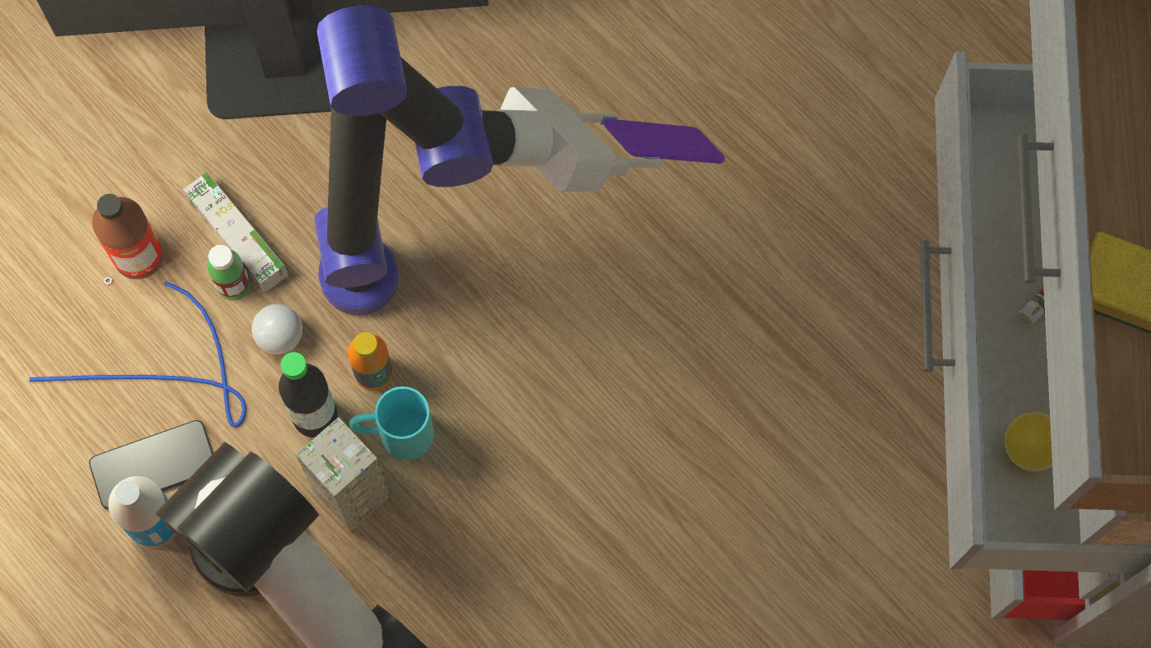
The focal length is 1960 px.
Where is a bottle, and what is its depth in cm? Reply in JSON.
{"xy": [306, 395], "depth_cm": 243.0}
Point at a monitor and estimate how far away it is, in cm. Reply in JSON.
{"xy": [231, 51], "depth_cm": 274.5}
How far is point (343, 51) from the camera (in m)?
2.011
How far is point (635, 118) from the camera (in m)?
2.730
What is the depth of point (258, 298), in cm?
264.0
